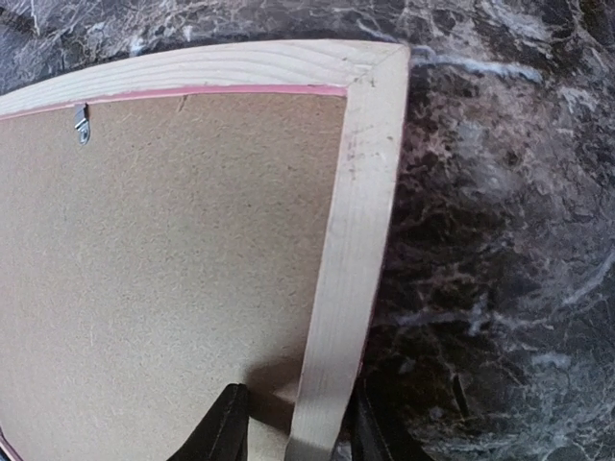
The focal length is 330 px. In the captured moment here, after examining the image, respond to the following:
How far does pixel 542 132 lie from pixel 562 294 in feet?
0.160

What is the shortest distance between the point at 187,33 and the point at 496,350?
6.26 inches

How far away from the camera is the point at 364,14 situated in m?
0.091

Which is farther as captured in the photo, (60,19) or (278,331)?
(60,19)

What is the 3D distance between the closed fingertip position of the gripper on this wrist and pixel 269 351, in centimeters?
1.8

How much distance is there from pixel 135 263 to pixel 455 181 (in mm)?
113

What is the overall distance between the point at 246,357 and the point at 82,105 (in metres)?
0.136

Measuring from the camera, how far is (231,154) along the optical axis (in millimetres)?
102

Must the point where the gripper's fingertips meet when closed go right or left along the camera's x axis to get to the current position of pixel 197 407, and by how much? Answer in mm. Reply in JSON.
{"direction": "left", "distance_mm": 39}

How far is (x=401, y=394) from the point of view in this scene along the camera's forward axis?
92 mm

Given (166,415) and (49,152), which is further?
(49,152)

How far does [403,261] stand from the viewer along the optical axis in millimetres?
91

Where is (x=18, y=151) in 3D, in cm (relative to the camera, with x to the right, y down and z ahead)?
(-17.0, -4.9, 14.6)

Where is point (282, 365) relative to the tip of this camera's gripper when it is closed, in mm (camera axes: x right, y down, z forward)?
(-6, -10, 4)

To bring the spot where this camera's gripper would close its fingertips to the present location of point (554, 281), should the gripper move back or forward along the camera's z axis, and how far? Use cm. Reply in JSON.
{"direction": "back", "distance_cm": 1.7}

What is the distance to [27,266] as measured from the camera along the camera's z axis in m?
0.141

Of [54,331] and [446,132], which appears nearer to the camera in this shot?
[446,132]

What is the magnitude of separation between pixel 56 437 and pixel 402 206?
243 millimetres

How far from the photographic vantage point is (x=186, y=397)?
0.109m

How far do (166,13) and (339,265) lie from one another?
12.9 cm

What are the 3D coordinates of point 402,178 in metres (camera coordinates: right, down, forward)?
(0.030, -0.015, 0.090)

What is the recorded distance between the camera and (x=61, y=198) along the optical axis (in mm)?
130

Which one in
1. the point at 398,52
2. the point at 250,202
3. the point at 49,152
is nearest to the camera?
the point at 398,52

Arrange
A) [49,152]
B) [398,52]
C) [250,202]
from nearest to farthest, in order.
[398,52] < [250,202] < [49,152]

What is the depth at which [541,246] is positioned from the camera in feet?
0.255

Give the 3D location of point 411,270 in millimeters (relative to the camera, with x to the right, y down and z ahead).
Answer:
(32, 11, 90)

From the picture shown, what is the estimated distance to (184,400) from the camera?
0.110 meters
